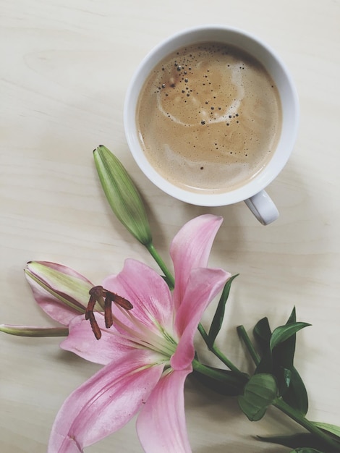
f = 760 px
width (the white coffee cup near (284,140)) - 10.2 cm
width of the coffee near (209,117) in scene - 8.6 cm
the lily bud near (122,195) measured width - 1.9 cm
